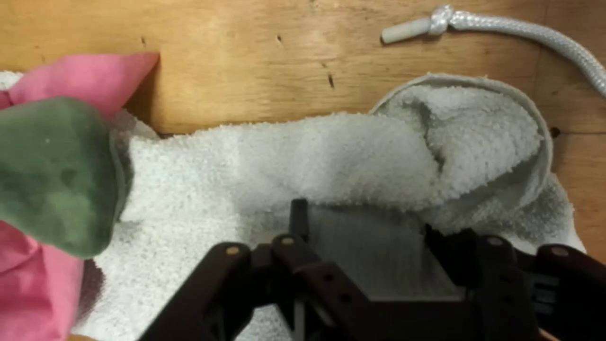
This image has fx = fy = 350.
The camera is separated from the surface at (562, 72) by 5.9in.
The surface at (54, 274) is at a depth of 6.7in.
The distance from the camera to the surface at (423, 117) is 5.8in.
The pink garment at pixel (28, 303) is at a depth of 6.9in.
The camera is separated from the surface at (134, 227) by 6.7in.
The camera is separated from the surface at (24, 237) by 6.7in.
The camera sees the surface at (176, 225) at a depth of 6.5in.
